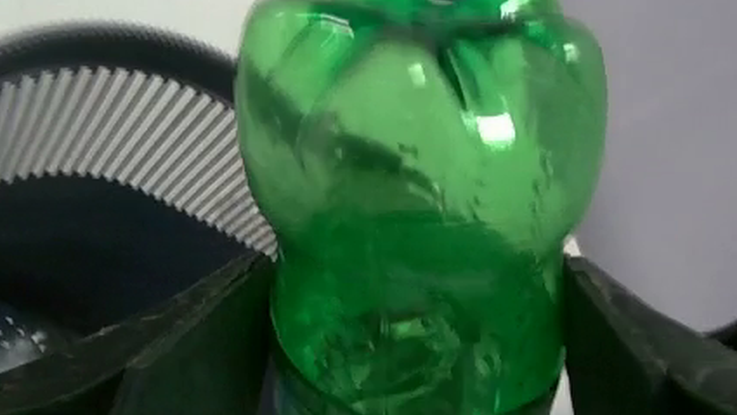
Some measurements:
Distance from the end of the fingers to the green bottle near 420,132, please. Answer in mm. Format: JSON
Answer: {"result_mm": 52}
